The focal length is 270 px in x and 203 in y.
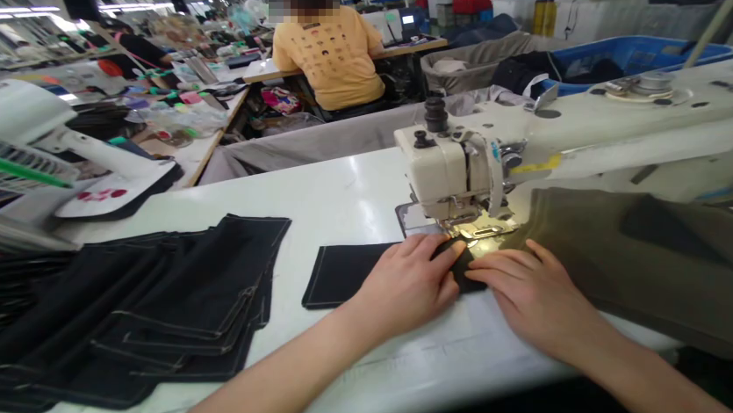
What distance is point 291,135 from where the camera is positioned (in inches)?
36.19

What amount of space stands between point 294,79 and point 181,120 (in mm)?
1100

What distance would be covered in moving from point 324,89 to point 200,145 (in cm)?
69.7

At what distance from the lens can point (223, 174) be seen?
2.892 feet

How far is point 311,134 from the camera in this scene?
91.5 centimetres

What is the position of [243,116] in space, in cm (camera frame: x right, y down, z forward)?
(-61.2, -60.9, 143.3)

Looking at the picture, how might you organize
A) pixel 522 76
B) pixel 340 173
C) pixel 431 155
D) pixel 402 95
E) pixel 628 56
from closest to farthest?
pixel 431 155 < pixel 340 173 < pixel 522 76 < pixel 628 56 < pixel 402 95

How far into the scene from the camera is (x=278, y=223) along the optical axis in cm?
47.6

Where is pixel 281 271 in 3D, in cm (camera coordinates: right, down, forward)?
(-10.9, 11.4, 41.3)

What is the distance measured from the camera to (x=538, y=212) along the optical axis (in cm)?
36.1

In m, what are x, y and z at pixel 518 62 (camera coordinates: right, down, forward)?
(0.594, -0.746, 0.903)

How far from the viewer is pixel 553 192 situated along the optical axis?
1.247ft

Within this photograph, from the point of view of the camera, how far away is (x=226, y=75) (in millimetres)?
1962

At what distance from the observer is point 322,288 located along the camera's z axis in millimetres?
401

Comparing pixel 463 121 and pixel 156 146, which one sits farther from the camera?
pixel 156 146

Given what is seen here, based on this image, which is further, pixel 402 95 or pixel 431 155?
pixel 402 95

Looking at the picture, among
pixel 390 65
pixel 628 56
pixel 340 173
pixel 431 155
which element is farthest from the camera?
pixel 390 65

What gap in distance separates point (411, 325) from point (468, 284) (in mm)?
91

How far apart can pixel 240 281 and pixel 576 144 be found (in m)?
0.43

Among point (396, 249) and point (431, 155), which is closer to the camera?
point (431, 155)

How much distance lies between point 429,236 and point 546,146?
0.19 metres

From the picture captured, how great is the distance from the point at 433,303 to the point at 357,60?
1.38 meters

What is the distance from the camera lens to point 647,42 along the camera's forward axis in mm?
874
